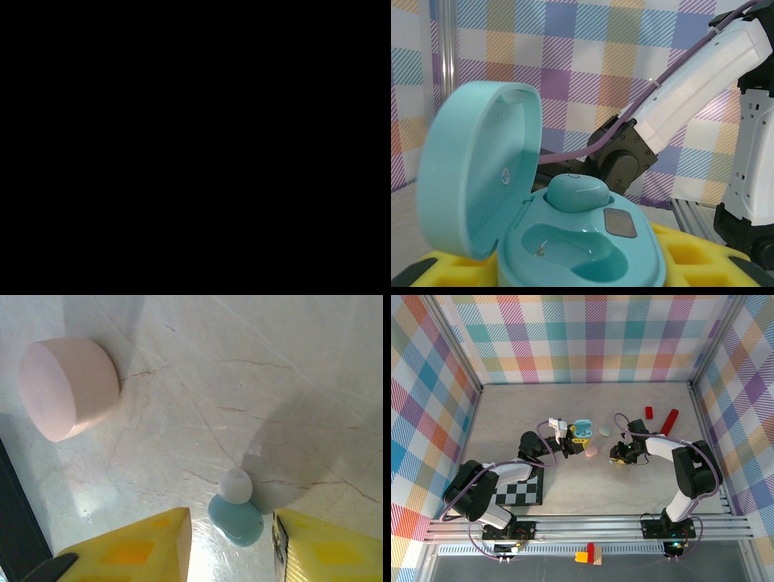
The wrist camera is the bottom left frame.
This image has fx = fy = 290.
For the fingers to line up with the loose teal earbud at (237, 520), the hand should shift 2 millimetres to the right.
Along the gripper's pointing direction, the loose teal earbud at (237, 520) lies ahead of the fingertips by 6 millimetres.
